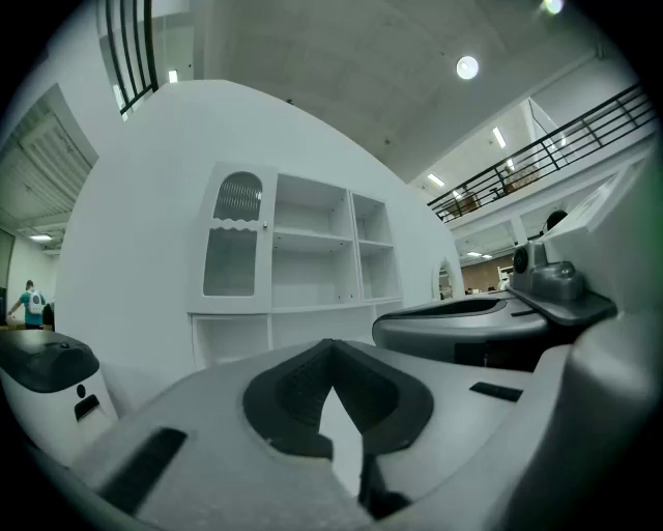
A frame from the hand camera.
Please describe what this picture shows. The picture shows a fisheye view of a bright interior with a white wall-mounted cabinet with empty shelves, grey and black robotic equipment in the foreground, and an upper level with a black railing.
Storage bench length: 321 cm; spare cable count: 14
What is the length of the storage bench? The storage bench is 321 cm long.
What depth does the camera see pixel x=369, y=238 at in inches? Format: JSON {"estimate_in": 42.3}
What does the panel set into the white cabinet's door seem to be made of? The panel appears to be made of glass.
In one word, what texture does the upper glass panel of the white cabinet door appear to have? Ribbed
